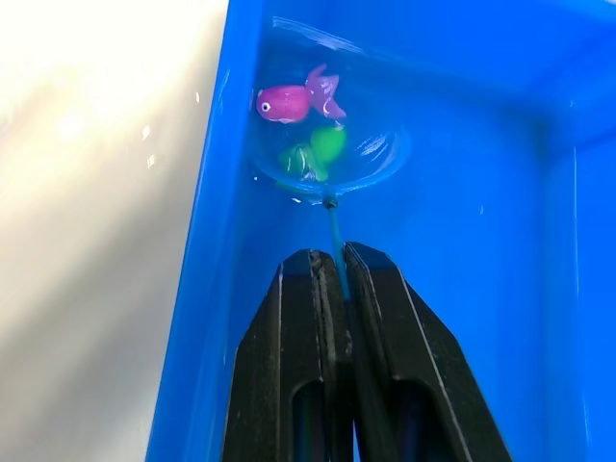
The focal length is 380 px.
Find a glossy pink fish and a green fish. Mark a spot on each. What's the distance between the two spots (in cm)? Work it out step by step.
Glossy pink fish: at (288, 99), depth: about 16.3 cm
Green fish: at (318, 150), depth: about 16.4 cm
Difference in the image plane: about 2.5 cm
Depth difference = 16.4 - 16.3 = 0.1 cm
Distance = sqrt(difference in the image plane^2 + depth difference^2) = sqrt(2.5^2 + 0.1^2) = 2.5 cm
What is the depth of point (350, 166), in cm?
16.9
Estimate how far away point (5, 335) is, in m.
0.151
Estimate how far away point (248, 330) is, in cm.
6.3
